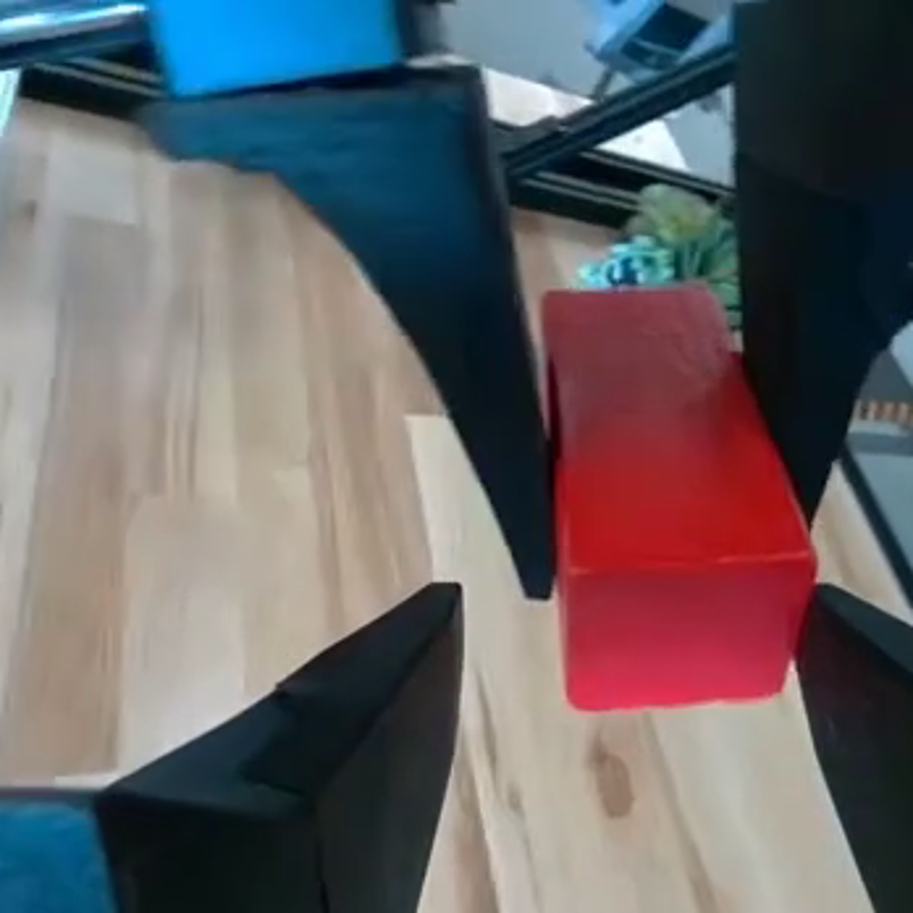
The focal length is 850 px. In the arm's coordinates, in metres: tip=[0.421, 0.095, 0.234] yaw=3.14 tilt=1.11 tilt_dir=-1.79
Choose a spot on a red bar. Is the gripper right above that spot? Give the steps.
Red bar: pixel (683, 539)
Spot straight below the gripper: (643, 628)
Offset right in the image ≈ -0.003 m
Offset up in the image ≈ 0.003 m
Image right, in the arm's axes = (cos(yaw), sin(yaw)) = (cos(3.14), sin(3.14)) = (-1.000, 0.002)
Image up, in the arm's axes = (-sin(yaw), cos(yaw)) = (-0.002, -1.000)
Move = offset right · image right + offset up · image up = -0.003 · (-1.000, 0.002) + 0.003 · (-0.002, -1.000) = (0.003, -0.003) m
Target = tip + move = (0.421, 0.095) + (0.003, -0.003) = (0.424, 0.092) m
Distance to move = √(0.003² + (-0.003)²) = 0.004 m
Lined up (within 0.02 m)? 0.004 < 0.02, so yes
